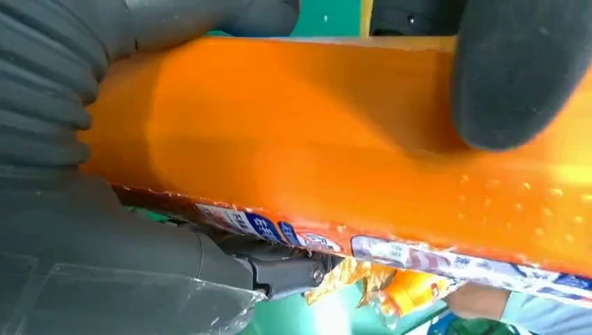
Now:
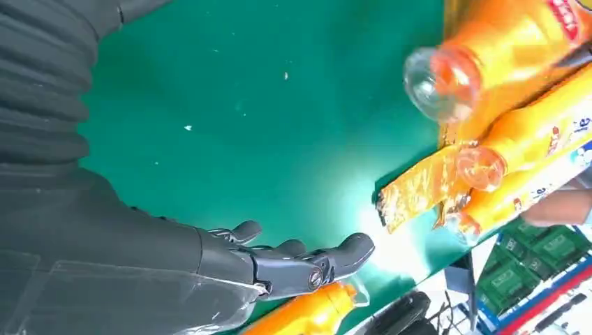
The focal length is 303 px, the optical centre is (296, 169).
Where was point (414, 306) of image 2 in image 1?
out of view
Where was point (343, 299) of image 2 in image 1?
out of view
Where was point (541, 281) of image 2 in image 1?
out of view
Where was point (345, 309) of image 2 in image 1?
out of view
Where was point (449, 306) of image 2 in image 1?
out of view
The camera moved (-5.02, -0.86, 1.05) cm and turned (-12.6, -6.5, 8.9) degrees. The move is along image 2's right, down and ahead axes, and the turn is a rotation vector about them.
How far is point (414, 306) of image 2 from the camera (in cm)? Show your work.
Same point in image 1: out of view, so can't triangulate
Estimated depth ≈ 71.1 cm
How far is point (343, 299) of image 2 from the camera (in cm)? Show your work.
Same point in image 1: out of view, so can't triangulate
Estimated depth ≈ 45.3 cm
